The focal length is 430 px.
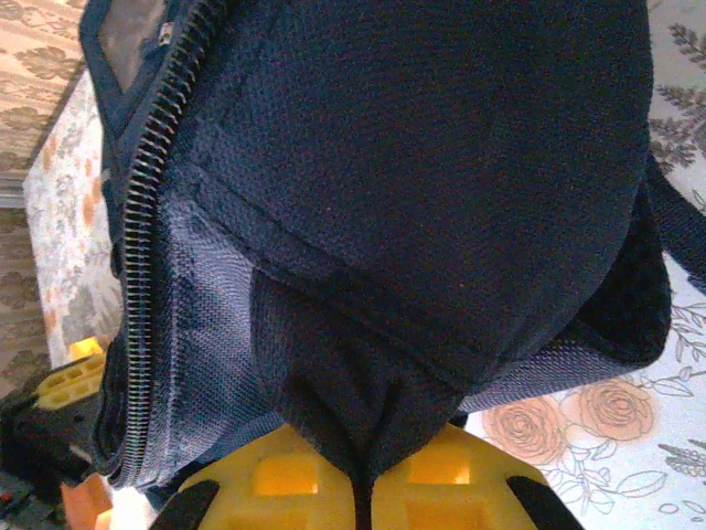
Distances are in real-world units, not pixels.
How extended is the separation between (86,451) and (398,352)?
290 millimetres

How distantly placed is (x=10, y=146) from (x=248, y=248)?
821 mm

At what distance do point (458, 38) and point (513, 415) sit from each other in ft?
0.602

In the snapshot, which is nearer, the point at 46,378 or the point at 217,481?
the point at 217,481

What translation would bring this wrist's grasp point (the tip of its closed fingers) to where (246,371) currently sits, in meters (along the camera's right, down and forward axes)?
(-0.025, -0.012, 0.001)

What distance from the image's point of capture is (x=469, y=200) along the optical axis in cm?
7.2

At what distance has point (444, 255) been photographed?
72 millimetres

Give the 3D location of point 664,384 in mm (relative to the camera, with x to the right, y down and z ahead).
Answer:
(119, 46, 164)

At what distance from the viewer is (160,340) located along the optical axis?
0.085 metres

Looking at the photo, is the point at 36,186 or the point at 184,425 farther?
the point at 36,186

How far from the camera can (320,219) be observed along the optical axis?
69 millimetres

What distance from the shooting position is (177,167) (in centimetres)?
6.9

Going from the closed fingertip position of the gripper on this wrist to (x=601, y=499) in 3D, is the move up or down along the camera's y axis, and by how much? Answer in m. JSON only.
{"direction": "down", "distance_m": 0.064}

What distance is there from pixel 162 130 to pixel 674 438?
201 mm

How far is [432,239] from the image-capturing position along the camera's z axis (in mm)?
71

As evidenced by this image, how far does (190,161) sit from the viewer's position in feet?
0.223

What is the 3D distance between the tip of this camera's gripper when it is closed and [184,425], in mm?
41

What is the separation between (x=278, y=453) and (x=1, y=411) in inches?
11.27

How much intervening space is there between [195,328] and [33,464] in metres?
0.258

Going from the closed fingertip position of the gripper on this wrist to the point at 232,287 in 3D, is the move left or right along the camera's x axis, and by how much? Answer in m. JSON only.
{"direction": "left", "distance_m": 0.024}

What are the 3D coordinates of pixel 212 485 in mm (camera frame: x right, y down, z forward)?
(-21, 32, 62)

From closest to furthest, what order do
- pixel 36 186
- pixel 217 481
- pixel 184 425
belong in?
pixel 217 481, pixel 184 425, pixel 36 186

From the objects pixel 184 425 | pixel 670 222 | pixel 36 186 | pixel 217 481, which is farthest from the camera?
pixel 36 186

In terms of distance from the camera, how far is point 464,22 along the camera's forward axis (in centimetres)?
6.8

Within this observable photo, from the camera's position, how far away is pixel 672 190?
0.157m

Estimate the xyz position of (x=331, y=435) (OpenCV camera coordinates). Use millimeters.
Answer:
(-4, 28, 71)

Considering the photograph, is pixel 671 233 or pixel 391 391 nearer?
pixel 391 391
